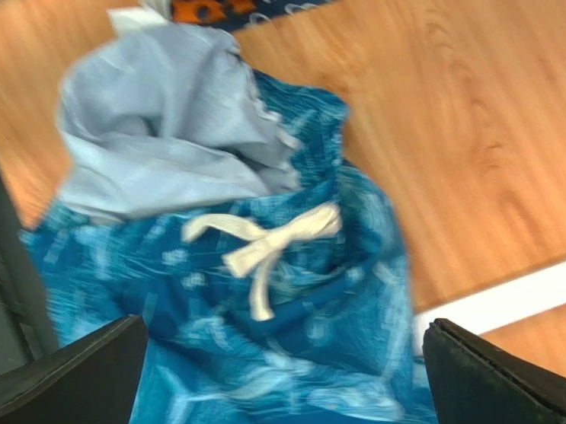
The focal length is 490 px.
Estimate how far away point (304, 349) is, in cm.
31.7
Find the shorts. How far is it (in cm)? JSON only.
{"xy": [259, 365], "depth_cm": 31.1}
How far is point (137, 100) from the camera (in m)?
0.329
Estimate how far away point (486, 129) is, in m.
0.403
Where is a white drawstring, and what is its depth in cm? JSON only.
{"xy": [265, 246], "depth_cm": 29.9}
